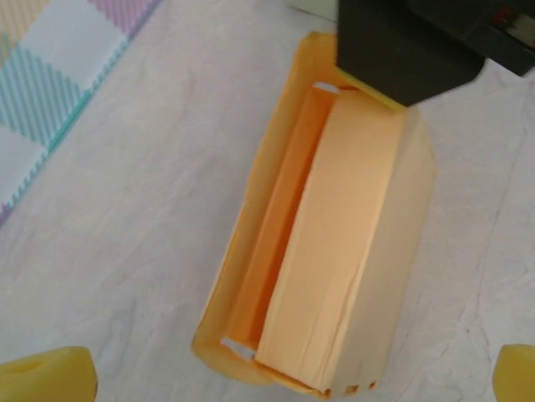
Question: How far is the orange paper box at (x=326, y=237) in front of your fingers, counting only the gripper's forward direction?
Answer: 8.9cm

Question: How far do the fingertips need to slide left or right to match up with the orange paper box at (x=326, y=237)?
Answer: right by 1.5cm

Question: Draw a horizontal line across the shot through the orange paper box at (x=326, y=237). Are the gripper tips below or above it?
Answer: below

